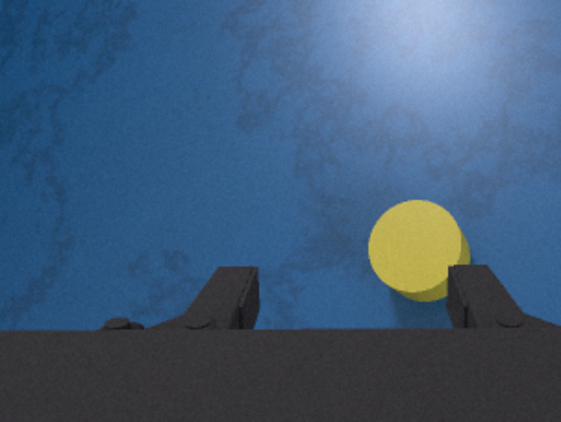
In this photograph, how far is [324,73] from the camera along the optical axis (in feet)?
1.037

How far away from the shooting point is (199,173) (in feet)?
1.080

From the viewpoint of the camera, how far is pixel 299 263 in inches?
11.47

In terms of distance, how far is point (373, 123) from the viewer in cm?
29.7

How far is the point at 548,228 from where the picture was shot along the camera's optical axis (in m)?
0.250

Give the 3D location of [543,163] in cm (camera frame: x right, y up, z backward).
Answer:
(10.8, 1.9, -25.8)

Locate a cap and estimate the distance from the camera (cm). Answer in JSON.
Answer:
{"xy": [417, 248], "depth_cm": 24.8}

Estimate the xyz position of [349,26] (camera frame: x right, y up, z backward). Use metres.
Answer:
(0.034, 0.089, -0.318)

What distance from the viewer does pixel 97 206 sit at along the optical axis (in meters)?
0.350

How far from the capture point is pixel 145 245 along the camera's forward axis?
0.330 metres

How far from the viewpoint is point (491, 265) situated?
0.836 feet
